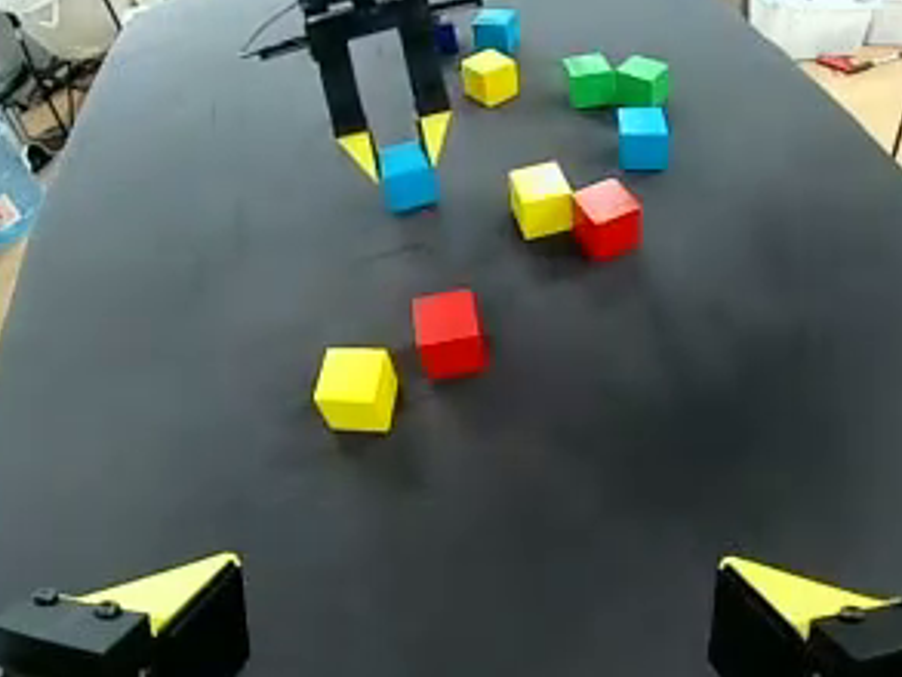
**On screen, must the yellow cube at pixel 361,380 move down or up to reach the blue cube at pixel 641,124?**
Up.

**Against the red cube at pixel 451,333, is the blue cube at pixel 641,124 positioned right or left in this shot?**
Right.

**Which way along the image's horizontal axis does the yellow cube at pixel 361,380 need to go to meet the blue cube at pixel 641,124? Reply with left or right.**
Right.

